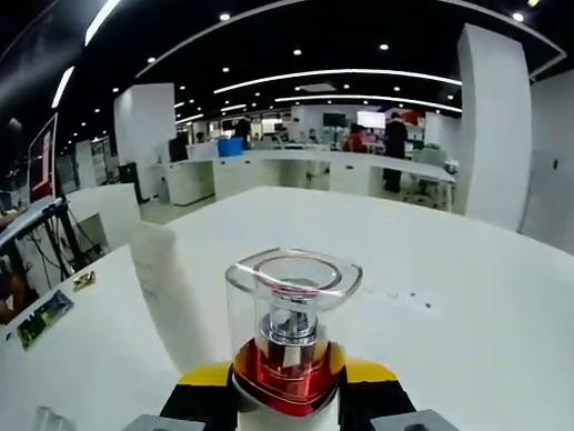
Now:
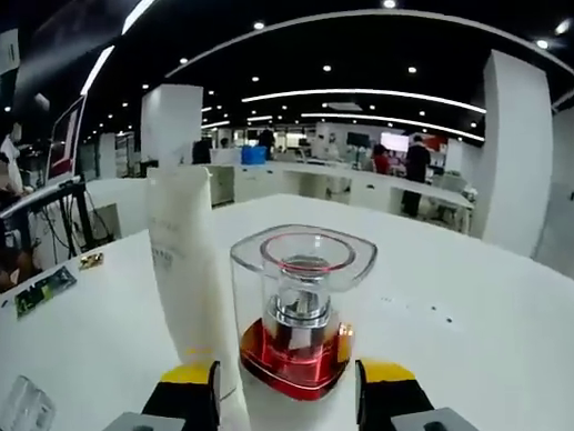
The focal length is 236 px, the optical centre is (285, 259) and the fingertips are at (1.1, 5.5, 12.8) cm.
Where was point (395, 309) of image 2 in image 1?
[376, 300]
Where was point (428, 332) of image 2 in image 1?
[410, 320]
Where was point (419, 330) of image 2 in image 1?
[401, 319]
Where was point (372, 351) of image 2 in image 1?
[354, 350]
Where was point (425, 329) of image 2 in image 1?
[408, 317]
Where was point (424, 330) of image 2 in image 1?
[407, 318]
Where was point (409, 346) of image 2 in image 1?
[393, 334]
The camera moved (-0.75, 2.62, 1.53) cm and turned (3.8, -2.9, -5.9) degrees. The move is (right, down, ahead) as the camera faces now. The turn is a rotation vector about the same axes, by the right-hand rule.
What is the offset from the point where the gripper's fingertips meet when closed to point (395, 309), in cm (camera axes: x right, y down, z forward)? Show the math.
In image 1: (376, 300)
Lens distortion: too large to triangulate
Depth by eye: about 31.7 cm
Right of the camera: about 16.3 cm
Down from the camera: about 7.4 cm
Offset = (right, down, depth) - fingertips = (16.3, 7.4, 31.7) - (1.1, 5.5, 12.8) = (15.2, 1.9, 18.9) cm
Is that point where the fingertips would close? no
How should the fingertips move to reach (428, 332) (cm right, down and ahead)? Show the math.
In image 1: (410, 320)
Lens distortion: too large to triangulate
Depth by eye: about 26.6 cm
Right of the camera: about 19.2 cm
Down from the camera: about 9.9 cm
Offset = (right, down, depth) - fingertips = (19.2, 9.9, 26.6) - (1.1, 5.5, 12.8) = (18.1, 4.4, 13.8) cm
Is that point where the fingertips would close? no
